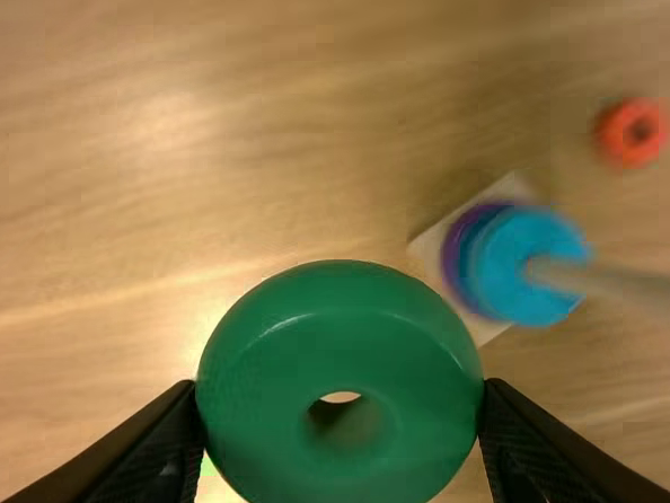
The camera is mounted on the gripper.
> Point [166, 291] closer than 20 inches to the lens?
yes
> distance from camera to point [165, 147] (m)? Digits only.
0.301
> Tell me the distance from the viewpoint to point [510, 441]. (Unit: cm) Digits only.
6.4
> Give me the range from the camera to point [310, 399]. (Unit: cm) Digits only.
7.7
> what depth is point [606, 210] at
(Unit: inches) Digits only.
12.0
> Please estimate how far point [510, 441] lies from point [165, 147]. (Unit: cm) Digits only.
29.3
